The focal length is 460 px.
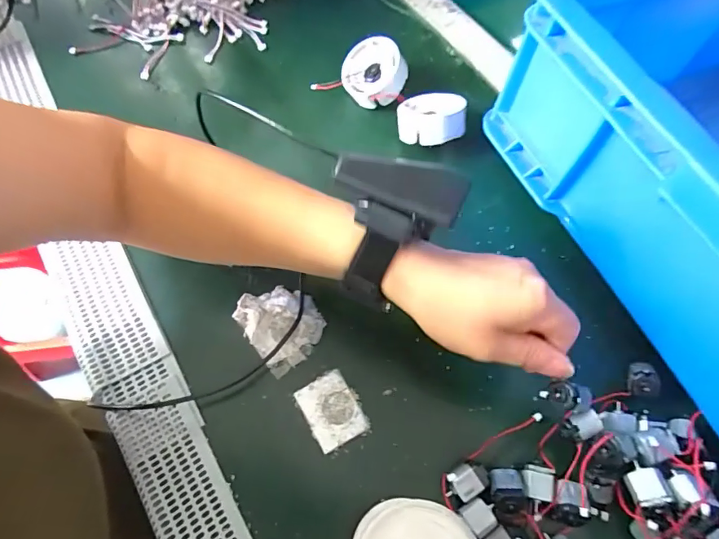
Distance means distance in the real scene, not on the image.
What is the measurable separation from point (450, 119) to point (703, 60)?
263 mm

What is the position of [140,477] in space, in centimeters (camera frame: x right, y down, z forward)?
(-14.1, 13.4, 29.0)

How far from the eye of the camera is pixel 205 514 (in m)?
0.284

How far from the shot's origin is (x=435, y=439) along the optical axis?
404 mm

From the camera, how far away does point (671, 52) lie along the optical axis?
43.2 cm

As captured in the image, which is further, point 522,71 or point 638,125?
point 522,71

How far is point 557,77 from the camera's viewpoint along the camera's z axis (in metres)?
0.307

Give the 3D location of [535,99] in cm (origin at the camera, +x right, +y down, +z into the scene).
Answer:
(12.6, -12.2, 34.0)

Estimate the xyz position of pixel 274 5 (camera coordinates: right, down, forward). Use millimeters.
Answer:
(-94, -289, 510)

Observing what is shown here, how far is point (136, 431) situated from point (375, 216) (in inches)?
8.47

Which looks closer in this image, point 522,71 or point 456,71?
point 522,71

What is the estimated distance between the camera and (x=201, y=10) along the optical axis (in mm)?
481

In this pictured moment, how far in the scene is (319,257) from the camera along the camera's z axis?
0.905 feet

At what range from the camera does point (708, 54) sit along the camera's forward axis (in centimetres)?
44.1

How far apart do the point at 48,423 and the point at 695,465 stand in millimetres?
358

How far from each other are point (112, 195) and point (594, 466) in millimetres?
335

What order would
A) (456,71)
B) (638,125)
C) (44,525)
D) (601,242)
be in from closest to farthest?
(44,525) < (638,125) < (601,242) < (456,71)

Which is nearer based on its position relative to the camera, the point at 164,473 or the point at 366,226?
the point at 366,226

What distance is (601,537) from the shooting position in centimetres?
28.8

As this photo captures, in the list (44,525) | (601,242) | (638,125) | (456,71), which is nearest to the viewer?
(44,525)

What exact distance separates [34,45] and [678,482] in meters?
0.658

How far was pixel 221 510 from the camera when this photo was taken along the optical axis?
286 mm

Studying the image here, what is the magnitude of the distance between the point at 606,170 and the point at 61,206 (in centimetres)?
33.3
